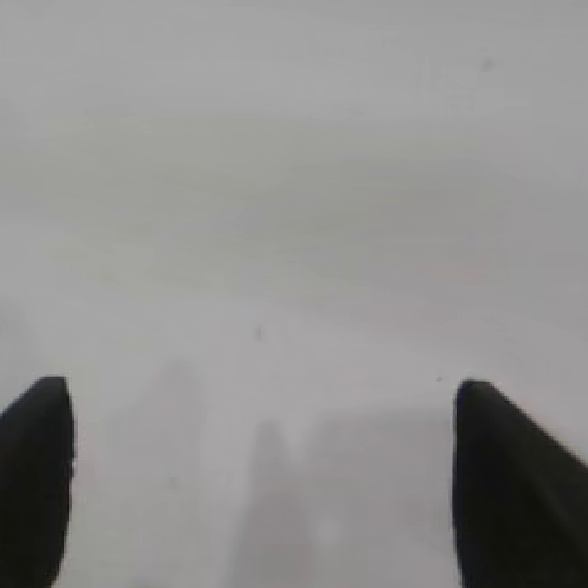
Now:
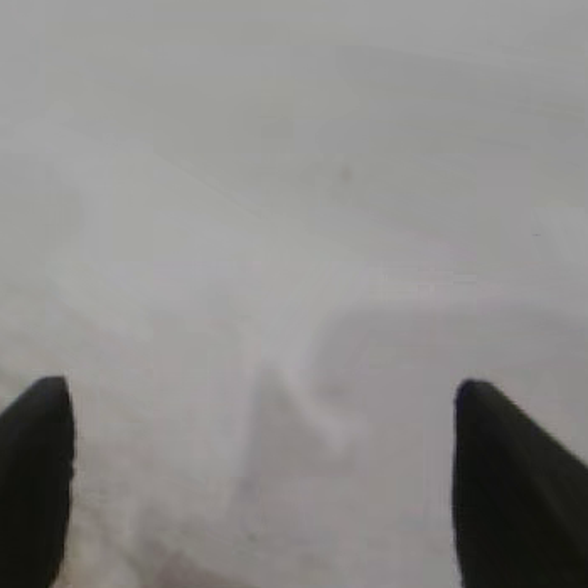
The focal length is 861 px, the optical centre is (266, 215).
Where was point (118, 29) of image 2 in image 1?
[36, 210]
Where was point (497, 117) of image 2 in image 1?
[393, 268]
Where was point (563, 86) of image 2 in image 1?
[449, 236]
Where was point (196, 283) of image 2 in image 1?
[121, 455]
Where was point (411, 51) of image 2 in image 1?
[310, 212]
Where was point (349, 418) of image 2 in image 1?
[278, 581]
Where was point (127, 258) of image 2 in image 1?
hidden
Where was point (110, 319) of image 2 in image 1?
hidden
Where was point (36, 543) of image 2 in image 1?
on the gripper
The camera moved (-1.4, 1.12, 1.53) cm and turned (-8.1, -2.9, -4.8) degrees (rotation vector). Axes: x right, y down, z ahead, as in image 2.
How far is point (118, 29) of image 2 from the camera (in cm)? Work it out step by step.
In image 1: (36, 210)
Lens distortion: small
Corrected for the turn = (36, 210) rotated by (8.1, 2.9, 4.8) degrees = (86, 71)
Parallax in y = 71 − 29 = 42 px
Pixels from centre = 71 − 215 = -144 px
Depth = (focal length × move down − pixels from centre × move ahead) ÷ parallax = (861 × 1.12 − (-144) × 1.53) ÷ 42 = (964.32 − (-220.32)) ÷ 42 = 1184.64 ÷ 42 = 28.2 cm
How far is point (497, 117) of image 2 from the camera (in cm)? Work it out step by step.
In image 1: (393, 268)
Lens distortion: small
Corrected for the turn = (393, 268) rotated by (8.1, 2.9, 4.8) degrees = (438, 159)
Parallax in x = 438 − 497 = -59 px
Pixels from centre = 438 − 266 = 172 px
Depth = (focal length × move right − pixels from centre × move ahead) ÷ parallax = (861 × (-1.4) − 172 × 1.53) ÷ (-59) = (-1205.4 − 263.16) ÷ (-59) = -1468.56 ÷ (-59) = 24.9 cm
